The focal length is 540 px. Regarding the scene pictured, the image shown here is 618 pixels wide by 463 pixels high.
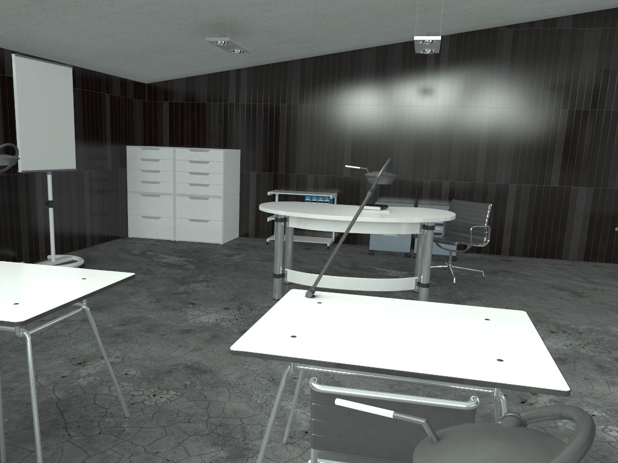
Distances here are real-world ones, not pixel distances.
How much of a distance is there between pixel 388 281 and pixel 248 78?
3891 millimetres

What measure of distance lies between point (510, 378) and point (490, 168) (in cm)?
538

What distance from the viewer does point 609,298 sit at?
4722mm

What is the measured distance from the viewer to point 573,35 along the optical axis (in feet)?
19.7

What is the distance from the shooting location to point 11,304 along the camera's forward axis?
184 centimetres

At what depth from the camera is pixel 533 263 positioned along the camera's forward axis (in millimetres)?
6167

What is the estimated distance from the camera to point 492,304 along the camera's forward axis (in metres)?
4.40

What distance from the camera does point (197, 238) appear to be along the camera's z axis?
21.9 ft

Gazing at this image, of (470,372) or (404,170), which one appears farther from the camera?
(404,170)

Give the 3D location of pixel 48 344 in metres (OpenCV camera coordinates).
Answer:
(-1.57, 0.68, 3.22)

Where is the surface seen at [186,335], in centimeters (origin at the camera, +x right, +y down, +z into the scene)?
(-79, 67, 345)

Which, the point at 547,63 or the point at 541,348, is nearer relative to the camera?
the point at 541,348

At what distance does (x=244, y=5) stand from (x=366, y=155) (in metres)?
2.80

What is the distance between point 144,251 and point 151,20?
8.55ft

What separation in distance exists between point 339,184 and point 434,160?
47.5 inches

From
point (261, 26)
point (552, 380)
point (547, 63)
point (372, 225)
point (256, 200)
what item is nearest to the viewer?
point (552, 380)

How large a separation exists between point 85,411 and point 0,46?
12.1 feet

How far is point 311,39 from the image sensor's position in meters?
5.75

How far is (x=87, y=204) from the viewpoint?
606 cm

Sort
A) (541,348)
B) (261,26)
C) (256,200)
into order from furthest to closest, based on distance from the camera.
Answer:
(256,200) > (261,26) > (541,348)

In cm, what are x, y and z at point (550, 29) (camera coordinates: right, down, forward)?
(273, -229, 606)

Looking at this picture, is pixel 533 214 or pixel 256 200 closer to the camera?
pixel 533 214

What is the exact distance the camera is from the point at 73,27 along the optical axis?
4374mm
